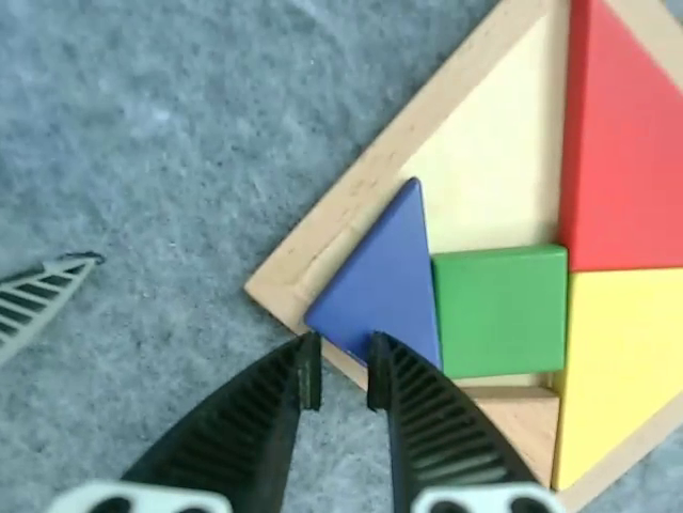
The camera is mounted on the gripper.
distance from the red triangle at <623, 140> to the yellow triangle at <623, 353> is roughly 5.8 cm
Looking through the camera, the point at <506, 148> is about 12.6 cm away.
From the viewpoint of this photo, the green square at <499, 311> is 12.9 cm away.
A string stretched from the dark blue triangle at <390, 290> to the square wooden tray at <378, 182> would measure 2.8 cm.
